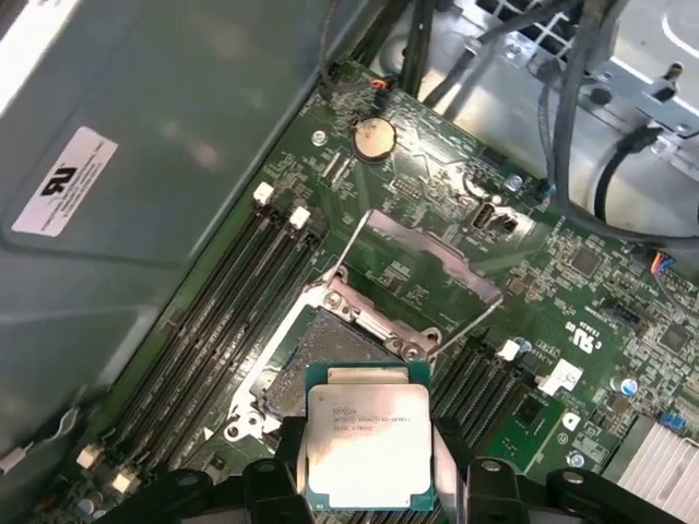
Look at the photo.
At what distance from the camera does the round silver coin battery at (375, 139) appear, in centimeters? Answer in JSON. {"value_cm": 21.3}
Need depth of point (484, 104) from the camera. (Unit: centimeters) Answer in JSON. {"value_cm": 23.4}
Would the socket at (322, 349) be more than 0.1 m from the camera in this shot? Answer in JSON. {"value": true}
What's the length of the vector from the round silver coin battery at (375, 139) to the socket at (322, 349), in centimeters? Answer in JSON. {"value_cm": 10.7}
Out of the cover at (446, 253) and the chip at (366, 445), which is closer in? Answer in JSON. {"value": "chip"}
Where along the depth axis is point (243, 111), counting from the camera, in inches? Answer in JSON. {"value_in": 6.8}
